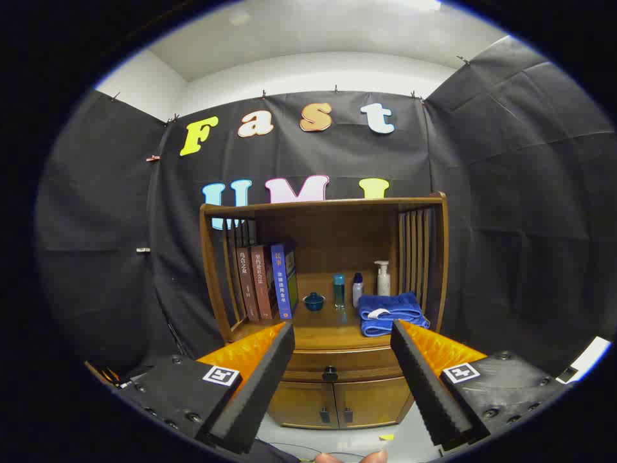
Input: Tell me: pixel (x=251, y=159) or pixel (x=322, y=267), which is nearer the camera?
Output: pixel (x=322, y=267)
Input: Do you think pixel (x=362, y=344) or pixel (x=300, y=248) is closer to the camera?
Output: pixel (x=362, y=344)
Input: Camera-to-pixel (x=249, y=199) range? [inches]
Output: about 45.4 inches
